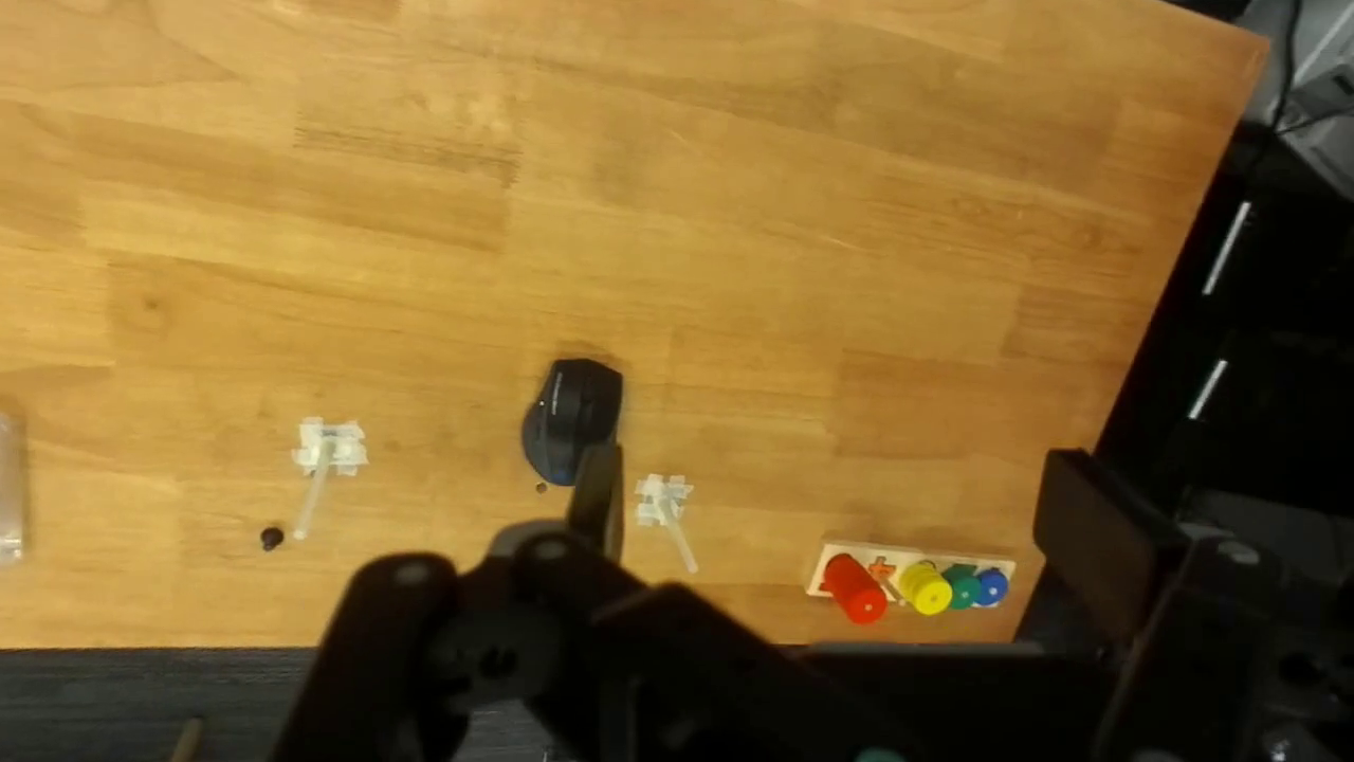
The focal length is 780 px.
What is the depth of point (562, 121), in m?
0.510
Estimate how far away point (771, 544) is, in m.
0.685
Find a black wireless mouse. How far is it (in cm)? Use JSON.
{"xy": [575, 409], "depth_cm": 56.4}
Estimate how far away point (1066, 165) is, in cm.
62.1
